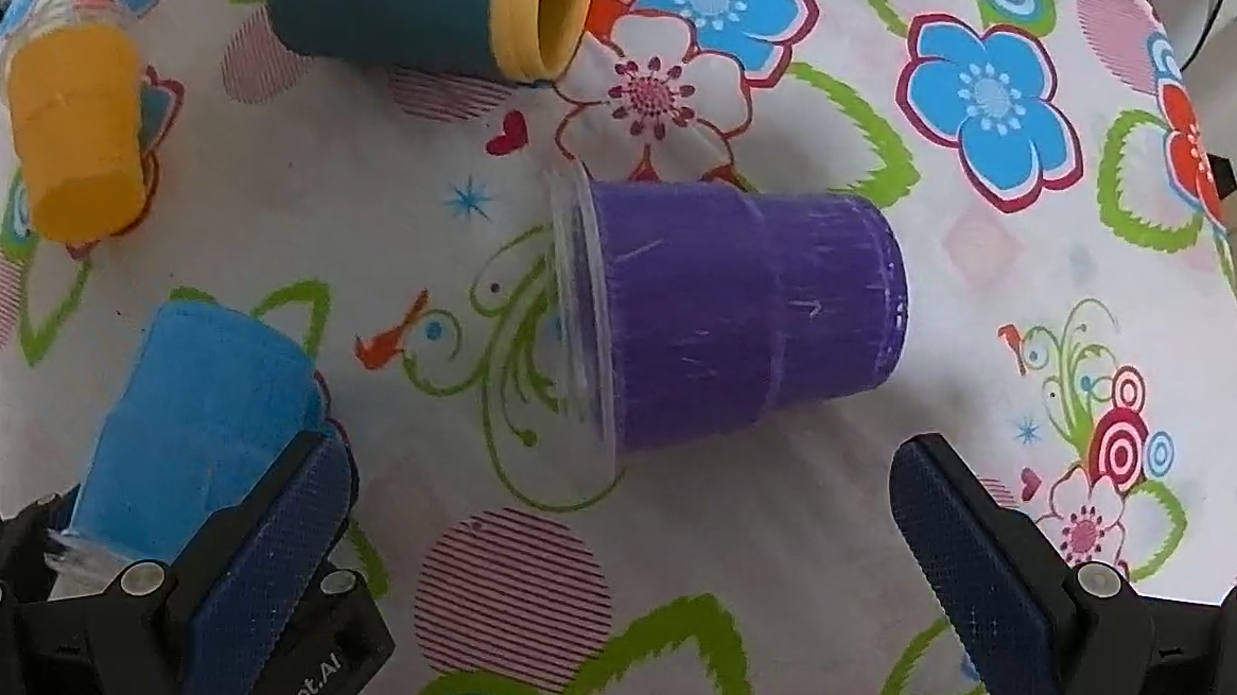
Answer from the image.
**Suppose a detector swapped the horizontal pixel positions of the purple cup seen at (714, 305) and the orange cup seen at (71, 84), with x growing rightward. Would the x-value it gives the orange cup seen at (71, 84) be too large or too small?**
too large

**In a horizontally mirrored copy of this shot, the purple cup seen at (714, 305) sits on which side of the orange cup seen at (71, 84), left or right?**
left

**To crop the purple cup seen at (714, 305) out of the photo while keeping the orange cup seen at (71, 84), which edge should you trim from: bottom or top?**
bottom

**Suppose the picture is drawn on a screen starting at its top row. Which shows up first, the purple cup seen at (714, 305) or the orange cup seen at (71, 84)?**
the orange cup

